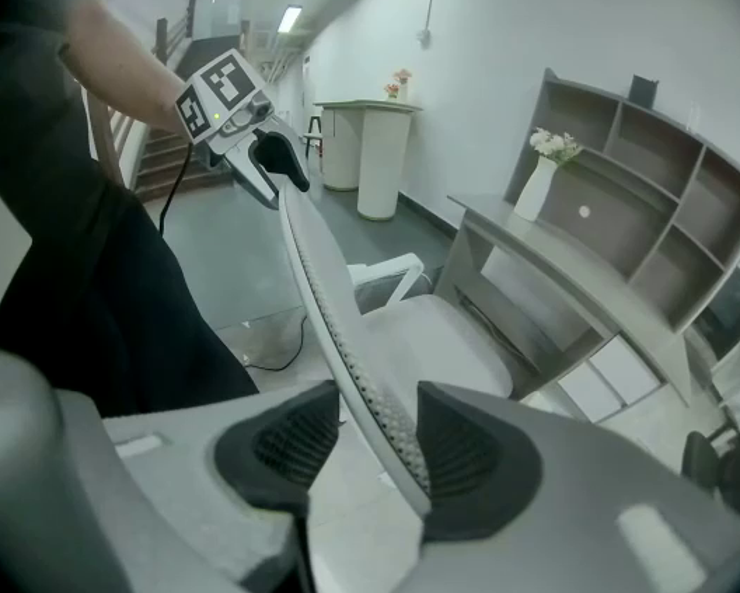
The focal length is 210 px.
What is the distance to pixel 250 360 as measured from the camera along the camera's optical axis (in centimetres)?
94.3

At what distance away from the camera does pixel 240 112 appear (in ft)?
0.575

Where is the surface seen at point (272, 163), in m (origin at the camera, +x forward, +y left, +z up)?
(0.274, 0.153, 0.202)

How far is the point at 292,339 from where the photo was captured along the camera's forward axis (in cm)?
97.6

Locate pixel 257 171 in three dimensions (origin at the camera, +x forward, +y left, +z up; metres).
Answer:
(0.219, 0.142, 0.152)

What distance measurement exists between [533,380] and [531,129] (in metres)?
1.154

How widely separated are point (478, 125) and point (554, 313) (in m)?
1.098

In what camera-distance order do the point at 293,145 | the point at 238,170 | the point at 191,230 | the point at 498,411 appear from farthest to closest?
the point at 191,230
the point at 293,145
the point at 238,170
the point at 498,411

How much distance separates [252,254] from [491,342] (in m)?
1.470

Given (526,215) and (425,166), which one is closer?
(526,215)

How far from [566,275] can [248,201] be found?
81.84 inches

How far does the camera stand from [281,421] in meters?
0.066

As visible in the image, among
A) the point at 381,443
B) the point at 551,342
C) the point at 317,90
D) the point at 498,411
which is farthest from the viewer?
the point at 317,90

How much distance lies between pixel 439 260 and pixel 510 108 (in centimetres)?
92.6

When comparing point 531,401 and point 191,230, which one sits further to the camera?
point 191,230

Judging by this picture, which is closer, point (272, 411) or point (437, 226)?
point (272, 411)

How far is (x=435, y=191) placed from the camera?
137.6 cm

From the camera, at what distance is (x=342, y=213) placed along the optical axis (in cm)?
151.9

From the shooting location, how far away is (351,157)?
1.684 metres

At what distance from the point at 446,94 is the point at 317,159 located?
2279 mm

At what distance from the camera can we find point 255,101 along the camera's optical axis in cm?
17.4

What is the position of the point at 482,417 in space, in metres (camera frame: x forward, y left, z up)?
(0.063, -0.038, -0.042)

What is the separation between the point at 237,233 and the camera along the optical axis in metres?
1.216
